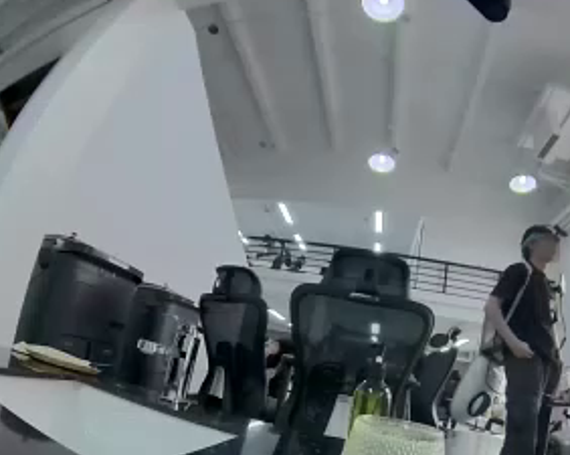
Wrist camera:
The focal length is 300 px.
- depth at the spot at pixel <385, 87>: 5.34 meters
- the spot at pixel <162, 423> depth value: 0.41 meters
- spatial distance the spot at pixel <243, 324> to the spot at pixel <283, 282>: 5.13 meters
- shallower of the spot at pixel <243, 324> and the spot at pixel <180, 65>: The spot at pixel <243, 324>
